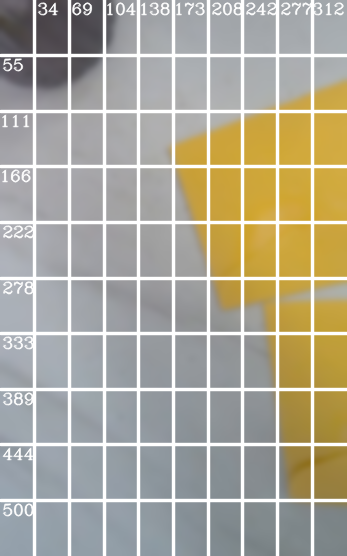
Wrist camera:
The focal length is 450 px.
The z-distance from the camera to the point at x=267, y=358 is 28.9 cm.
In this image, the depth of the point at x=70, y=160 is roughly 31.6 cm.
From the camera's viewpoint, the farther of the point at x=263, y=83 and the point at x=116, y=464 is the point at x=116, y=464.
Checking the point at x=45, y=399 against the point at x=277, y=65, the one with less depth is the point at x=277, y=65.
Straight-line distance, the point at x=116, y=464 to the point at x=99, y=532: 4.8 cm.
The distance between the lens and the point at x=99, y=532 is 34.0 cm.
